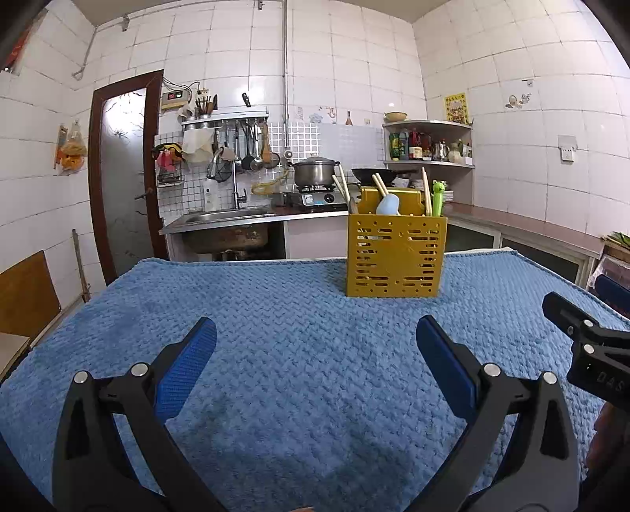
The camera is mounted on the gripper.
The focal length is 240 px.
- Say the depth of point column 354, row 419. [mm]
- 164 mm, roughly.
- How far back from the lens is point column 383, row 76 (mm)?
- 1669 mm.
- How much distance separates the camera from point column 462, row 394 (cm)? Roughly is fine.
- Roughly 6 cm from the viewpoint.
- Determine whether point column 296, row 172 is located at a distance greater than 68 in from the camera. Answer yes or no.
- No.
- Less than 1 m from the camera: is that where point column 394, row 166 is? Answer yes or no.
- No.
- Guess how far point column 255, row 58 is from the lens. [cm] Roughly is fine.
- About 134 cm from the camera.
